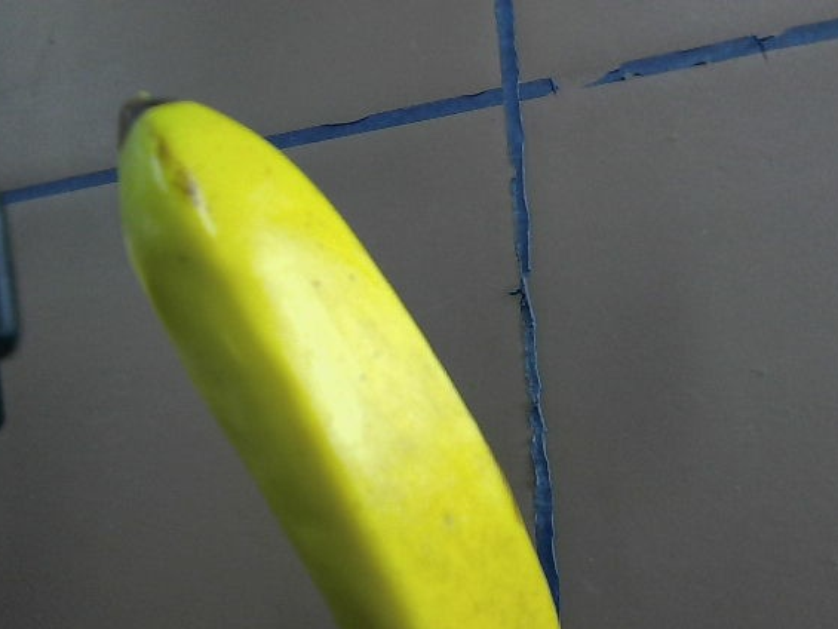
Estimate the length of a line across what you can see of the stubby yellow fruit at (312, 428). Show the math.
Physical span ≈ 3.6 cm
Edge pixels: (246, 467), (435, 358)
Span in the image = √((435 - 246)² + (467 - 358)²) = 218 px
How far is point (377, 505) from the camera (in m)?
0.099
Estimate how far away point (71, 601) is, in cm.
43.6
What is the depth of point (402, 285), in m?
0.391
